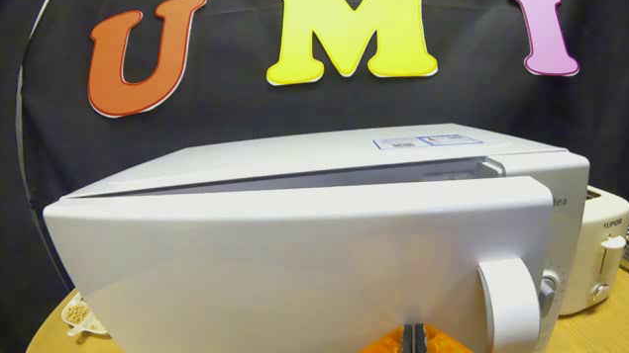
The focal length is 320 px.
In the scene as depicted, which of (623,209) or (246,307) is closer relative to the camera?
(246,307)

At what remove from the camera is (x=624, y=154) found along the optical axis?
52.0cm

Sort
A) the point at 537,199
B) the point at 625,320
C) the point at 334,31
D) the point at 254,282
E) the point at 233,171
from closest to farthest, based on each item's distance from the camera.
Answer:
the point at 537,199 < the point at 254,282 < the point at 233,171 < the point at 625,320 < the point at 334,31

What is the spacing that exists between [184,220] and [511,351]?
14.8 cm

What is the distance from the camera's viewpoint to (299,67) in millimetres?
574

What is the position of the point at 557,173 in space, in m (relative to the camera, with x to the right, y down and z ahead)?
(0.135, -0.004, 0.140)

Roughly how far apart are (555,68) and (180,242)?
78.4 centimetres

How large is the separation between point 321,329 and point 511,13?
769 millimetres

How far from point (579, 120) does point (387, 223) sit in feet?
2.432

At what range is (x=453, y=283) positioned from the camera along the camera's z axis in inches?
4.53

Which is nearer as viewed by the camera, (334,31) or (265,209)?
(265,209)

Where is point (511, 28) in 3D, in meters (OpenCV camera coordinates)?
(0.401, -0.394, 0.533)

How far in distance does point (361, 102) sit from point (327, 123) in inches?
3.04

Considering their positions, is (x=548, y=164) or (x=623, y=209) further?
(x=623, y=209)

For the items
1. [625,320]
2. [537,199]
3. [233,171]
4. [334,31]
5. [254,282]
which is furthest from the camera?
[334,31]

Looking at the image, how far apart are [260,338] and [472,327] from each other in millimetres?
103

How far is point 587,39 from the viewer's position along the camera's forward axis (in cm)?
50.5

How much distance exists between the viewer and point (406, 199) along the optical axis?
0.116m

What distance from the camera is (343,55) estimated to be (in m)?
0.570

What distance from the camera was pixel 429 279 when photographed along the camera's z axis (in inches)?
4.56

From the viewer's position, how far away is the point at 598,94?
51.6cm

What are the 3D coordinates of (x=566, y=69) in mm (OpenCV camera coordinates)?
(558, -308, 528)

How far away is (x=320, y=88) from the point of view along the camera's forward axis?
0.579 m
